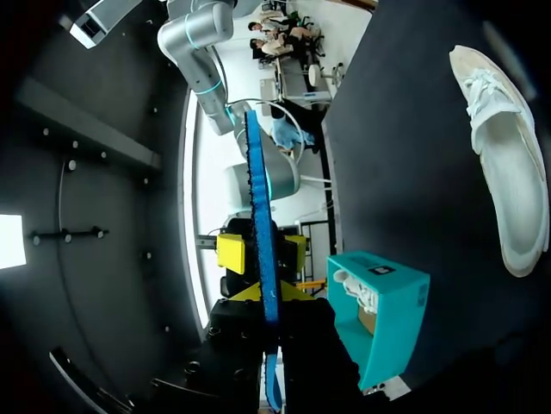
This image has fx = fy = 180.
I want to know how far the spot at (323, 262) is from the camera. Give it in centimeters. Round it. around 307 centimeters
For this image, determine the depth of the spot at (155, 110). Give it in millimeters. around 2731 millimeters
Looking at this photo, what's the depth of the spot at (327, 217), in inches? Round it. around 123 inches
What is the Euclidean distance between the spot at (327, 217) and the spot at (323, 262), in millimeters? around 801 millimeters
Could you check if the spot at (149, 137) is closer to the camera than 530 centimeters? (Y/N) Y
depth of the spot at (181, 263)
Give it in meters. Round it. around 2.83 meters
